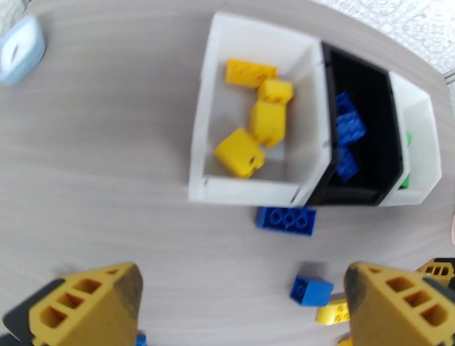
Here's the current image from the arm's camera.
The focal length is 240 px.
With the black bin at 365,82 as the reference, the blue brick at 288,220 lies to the left in the picture.
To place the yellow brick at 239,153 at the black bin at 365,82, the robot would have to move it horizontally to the right in the image.
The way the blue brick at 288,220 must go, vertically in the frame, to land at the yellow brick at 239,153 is up.
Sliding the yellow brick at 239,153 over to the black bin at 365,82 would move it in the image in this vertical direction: up.
